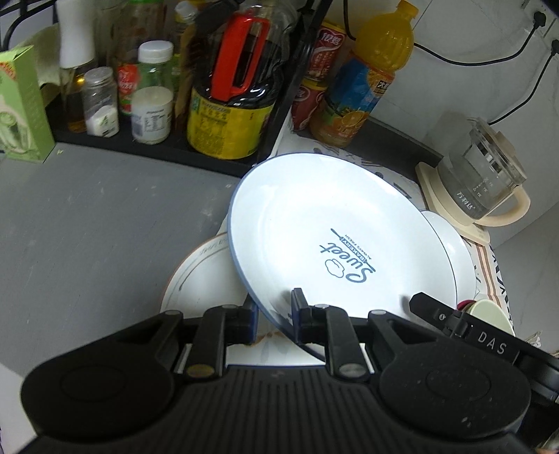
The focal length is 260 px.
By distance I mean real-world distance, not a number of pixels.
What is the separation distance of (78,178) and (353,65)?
0.402m

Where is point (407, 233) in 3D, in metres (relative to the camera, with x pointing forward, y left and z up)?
(0.225, -0.123, 0.001)

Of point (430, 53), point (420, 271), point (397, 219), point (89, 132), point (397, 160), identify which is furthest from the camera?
point (397, 160)

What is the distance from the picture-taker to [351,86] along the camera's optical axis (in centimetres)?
32.6

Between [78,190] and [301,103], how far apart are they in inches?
13.51

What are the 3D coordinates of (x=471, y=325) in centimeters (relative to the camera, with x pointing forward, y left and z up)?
(11.1, -11.1, -5.2)

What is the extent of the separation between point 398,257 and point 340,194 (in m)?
0.079

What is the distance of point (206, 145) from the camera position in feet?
0.932

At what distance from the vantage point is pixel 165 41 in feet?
0.692

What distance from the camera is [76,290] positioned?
0.196 meters

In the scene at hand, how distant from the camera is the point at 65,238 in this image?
21.4 cm

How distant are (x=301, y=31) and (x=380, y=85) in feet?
0.553

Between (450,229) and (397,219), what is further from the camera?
(450,229)

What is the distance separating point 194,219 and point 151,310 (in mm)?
110

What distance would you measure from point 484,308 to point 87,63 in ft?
1.858

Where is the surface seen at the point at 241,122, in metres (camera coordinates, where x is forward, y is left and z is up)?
(0.258, 0.038, 0.120)

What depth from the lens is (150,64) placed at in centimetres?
21.0

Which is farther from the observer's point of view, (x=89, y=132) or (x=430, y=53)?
(x=430, y=53)

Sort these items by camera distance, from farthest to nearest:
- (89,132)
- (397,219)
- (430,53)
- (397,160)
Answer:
(397,160)
(430,53)
(89,132)
(397,219)

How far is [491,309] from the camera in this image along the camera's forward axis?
9.04 inches

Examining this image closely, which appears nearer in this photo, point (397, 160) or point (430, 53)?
point (430, 53)

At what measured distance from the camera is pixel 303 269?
186 mm

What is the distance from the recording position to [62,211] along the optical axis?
0.224 meters
